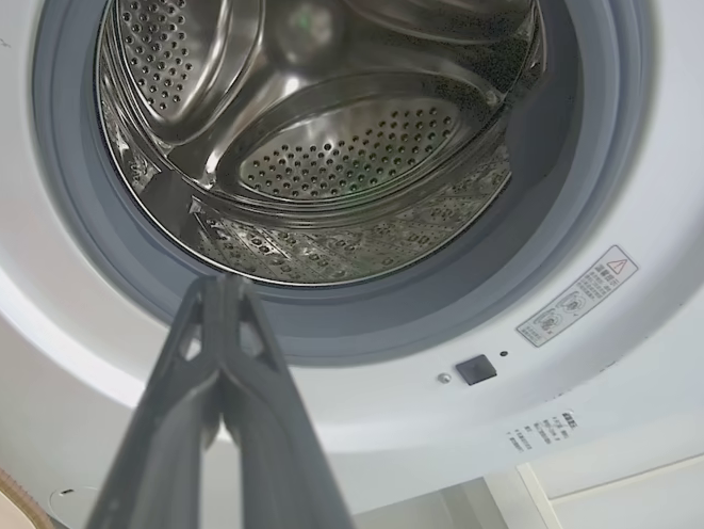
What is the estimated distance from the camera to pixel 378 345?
1.313 feet

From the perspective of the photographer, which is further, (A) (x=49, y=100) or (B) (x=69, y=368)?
(B) (x=69, y=368)

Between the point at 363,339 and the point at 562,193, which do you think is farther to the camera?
the point at 363,339

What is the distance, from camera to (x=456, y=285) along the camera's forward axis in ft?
1.292

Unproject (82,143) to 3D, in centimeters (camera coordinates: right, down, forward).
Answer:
(-16.9, -7.7, 30.5)

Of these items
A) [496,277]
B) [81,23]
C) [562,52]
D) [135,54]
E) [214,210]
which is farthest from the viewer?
[214,210]

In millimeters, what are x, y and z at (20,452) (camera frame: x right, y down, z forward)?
(-307, 179, 439)

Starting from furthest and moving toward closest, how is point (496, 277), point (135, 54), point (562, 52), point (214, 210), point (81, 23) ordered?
point (214, 210)
point (135, 54)
point (496, 277)
point (562, 52)
point (81, 23)

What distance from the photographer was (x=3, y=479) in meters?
0.365

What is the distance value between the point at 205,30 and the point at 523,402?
1.756ft

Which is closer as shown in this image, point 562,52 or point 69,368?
point 562,52

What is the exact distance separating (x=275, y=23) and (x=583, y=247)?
1.467 ft

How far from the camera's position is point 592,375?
399 mm

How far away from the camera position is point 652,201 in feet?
1.134

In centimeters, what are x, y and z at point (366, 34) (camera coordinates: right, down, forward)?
(1.7, -27.6, 64.9)

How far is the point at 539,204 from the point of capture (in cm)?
36.4

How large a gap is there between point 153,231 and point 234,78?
0.331 m

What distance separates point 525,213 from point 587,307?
0.075m

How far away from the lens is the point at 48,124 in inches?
11.44

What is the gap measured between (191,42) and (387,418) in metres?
0.502

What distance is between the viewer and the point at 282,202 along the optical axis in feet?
2.514

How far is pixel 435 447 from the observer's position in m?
0.436

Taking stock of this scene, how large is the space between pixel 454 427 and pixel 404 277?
120mm
